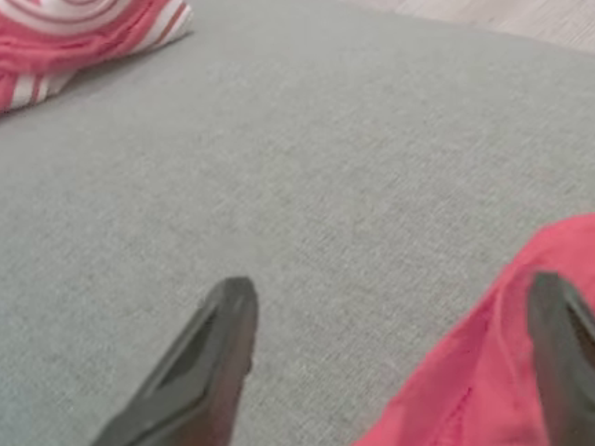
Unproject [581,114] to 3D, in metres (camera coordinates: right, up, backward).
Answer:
(0.130, 0.050, -0.299)

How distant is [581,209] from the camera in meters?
0.25

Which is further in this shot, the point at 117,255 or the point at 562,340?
the point at 117,255

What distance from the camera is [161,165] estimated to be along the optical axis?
13.60 inches

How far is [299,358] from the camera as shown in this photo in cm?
23.0

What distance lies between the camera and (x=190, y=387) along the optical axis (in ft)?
0.28

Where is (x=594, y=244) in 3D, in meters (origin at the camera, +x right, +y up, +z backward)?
(0.074, -0.005, -0.161)

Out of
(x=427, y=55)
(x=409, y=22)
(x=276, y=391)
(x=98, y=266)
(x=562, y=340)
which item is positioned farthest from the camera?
(x=409, y=22)

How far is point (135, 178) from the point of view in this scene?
344 mm

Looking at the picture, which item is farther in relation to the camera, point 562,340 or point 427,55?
point 427,55

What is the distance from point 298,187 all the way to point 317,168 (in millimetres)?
14

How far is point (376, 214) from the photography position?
0.28m

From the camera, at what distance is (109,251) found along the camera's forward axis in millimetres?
306

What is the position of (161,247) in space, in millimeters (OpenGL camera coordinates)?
(-57, -10, -297)

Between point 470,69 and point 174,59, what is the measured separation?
7.62 inches

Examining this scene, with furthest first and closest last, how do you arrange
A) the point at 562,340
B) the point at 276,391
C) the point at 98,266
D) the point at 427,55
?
the point at 427,55, the point at 98,266, the point at 276,391, the point at 562,340

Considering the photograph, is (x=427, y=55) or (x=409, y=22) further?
(x=409, y=22)

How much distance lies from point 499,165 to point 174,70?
232mm

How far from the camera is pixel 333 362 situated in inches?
8.86

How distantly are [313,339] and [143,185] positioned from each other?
0.14 meters

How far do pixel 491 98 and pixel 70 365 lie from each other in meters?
0.22

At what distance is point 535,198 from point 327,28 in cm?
22.6

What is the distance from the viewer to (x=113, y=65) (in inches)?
18.30
